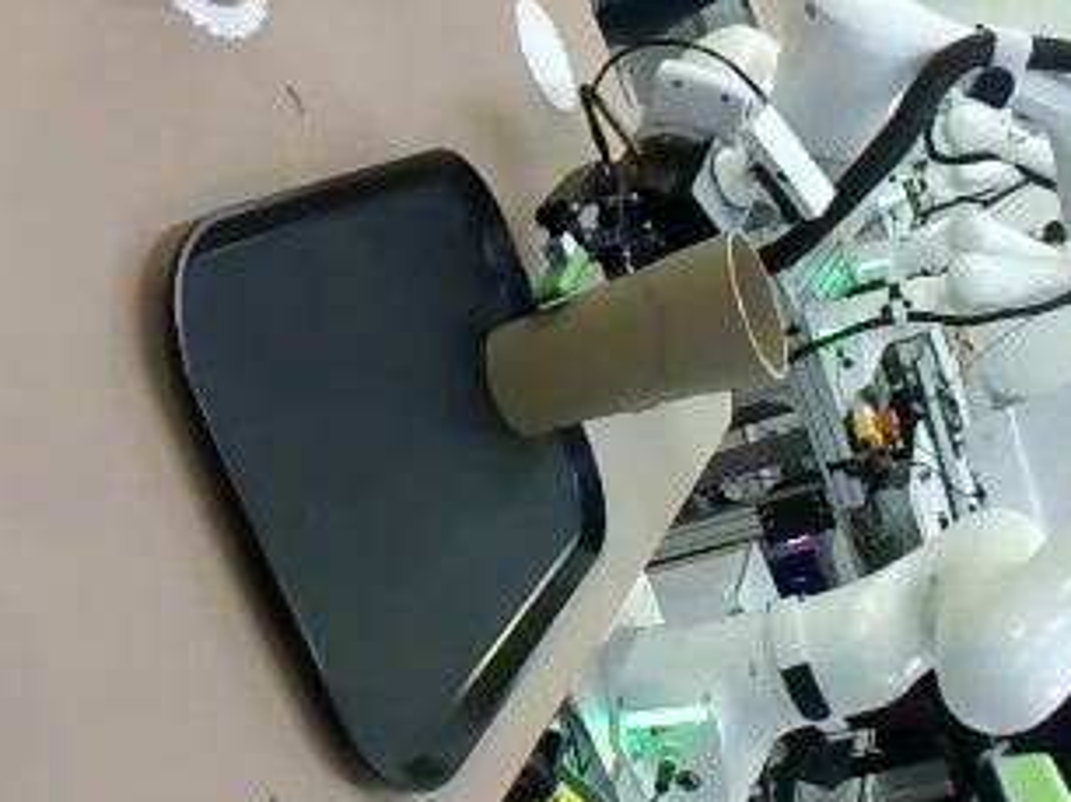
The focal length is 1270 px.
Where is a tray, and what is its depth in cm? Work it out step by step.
Location: (421, 541)
Edges: (300, 190), (494, 712)
Apparent span = sqrt((494 - 300)^2 + (712 - 190)^2) = 557 px
Actual span: about 26.3 cm
Distance = focal length * actual span / apparent span = 1270 * 26.3 / 557 = 60.0 cm
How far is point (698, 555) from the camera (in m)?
2.586
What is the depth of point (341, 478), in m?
0.548
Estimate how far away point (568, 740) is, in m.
0.940
